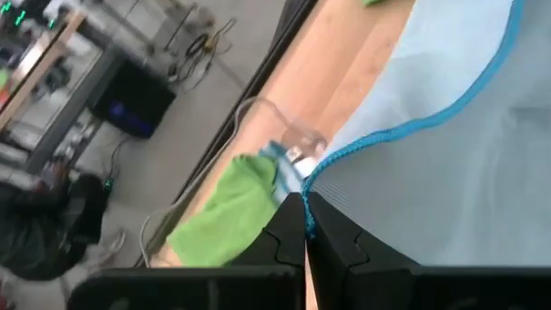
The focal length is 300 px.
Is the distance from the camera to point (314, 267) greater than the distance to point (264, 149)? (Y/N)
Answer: N
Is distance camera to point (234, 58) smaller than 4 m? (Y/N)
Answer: Y
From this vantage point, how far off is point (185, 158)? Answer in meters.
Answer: About 2.08 m.
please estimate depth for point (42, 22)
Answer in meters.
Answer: 2.28 m, roughly.
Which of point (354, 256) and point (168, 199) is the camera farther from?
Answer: It would be point (168, 199).
